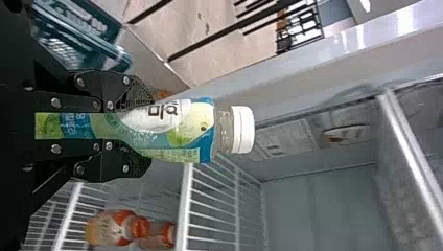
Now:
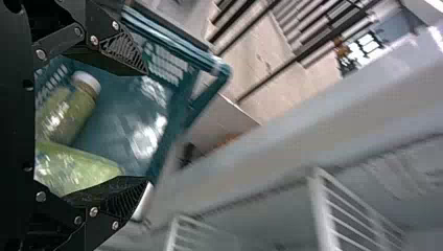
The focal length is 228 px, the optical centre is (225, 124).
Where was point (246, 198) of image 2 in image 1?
hidden
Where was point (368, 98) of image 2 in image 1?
[222, 99]
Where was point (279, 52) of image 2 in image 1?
[222, 14]
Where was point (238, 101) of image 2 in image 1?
[170, 61]
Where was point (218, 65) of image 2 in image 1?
[121, 55]
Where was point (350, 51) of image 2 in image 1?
[291, 26]
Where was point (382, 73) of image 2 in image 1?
[233, 85]
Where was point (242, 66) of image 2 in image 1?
[180, 23]
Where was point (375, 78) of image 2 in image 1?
[229, 87]
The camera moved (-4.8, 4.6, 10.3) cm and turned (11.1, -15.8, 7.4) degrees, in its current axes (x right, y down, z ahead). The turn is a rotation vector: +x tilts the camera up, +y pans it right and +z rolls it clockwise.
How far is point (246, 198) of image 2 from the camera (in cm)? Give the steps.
In image 1: hidden, so can't triangulate
Depth by eye ≈ 37.6 cm
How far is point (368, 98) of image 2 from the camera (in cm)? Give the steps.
In image 1: (222, 99)
Lens distortion: small
Without the rotation = (222, 99) rotated by (-11.1, 15.8, -7.4) degrees = (286, 140)
Shift in x = 286 - 368 = -82 px
Pixels from centre = 286 - 225 = 61 px
Depth = (focal length * move right - pixels from centre * move ahead) / shift = (228 * (-4.8) - 61 * 10.3) / (-82) = (-1094.4 - 628.3) / (-82) = -1722.7 / (-82) = 21.0 cm
